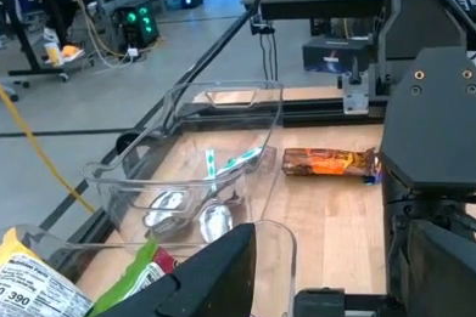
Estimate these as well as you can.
Prompt: How far is the yellow packets located at (4, 287) beyond where the jaws currently end, along the gripper axis?
Response: around 0.111 metres

Prompt: gripper to the yellow packets located at (4, 287): go left or go right?
Response: left

Prompt: In the wrist camera, up or down from the end effector centerline, how far is the yellow packets located at (4, 287)?
Response: down: 0.104 metres

